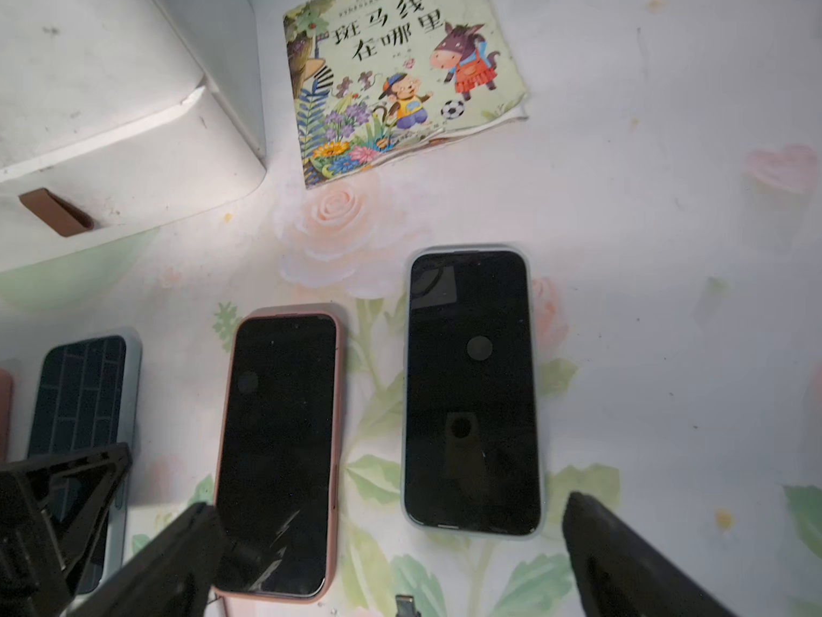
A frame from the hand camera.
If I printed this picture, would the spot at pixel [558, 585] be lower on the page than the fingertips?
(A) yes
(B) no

(A)

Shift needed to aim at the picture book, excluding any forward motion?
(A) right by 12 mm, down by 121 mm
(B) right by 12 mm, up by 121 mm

(B)

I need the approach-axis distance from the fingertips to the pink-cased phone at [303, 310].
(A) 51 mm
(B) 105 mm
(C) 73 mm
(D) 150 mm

(D)

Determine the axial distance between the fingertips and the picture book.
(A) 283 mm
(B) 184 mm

(A)

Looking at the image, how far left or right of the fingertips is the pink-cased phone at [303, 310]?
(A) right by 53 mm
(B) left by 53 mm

(B)

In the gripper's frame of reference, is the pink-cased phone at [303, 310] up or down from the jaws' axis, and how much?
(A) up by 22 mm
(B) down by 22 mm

(B)

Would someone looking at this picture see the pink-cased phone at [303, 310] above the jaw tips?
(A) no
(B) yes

(B)

